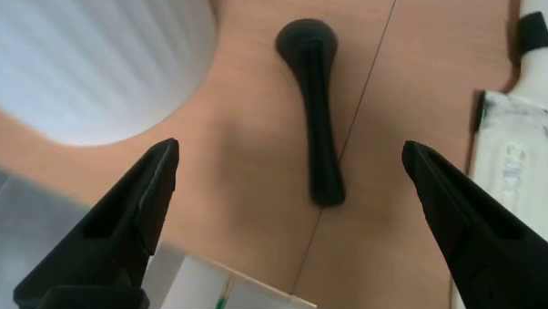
Who's farther from the camera here, pixel (327, 305) or pixel (428, 123)? pixel (428, 123)
Between pixel (251, 271) and the black spoon at (313, 120), which is nearer the lens? pixel (251, 271)
The white knife at (518, 166) is how far from the camera? Round it. 8 inches
Estimate, in the real 3D scene, the distance from pixel (100, 120) to the white knife at (518, 166). Round it. 11 inches
i need the depth for pixel (277, 188)
Round it. 8 inches
I want to know how far pixel (501, 15) is from the camera. Round it. 11 inches
